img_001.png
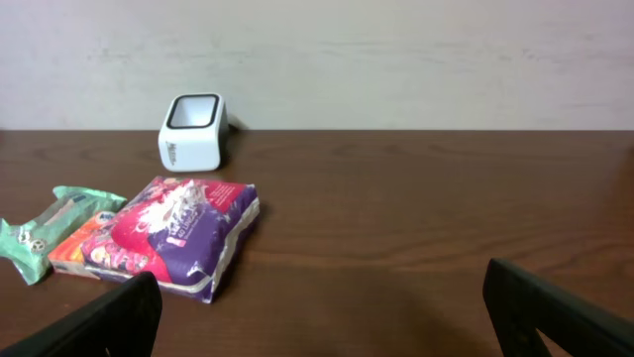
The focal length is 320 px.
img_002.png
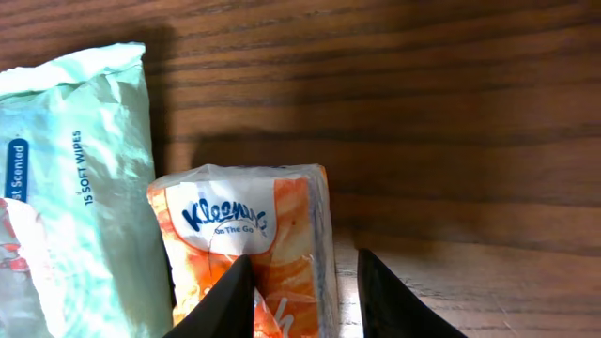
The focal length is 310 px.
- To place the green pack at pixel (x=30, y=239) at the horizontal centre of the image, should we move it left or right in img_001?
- Right
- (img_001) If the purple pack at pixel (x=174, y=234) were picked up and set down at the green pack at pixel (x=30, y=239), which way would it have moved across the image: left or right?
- Left
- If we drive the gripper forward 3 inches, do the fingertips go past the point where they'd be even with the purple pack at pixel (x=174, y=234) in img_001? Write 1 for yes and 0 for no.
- 0
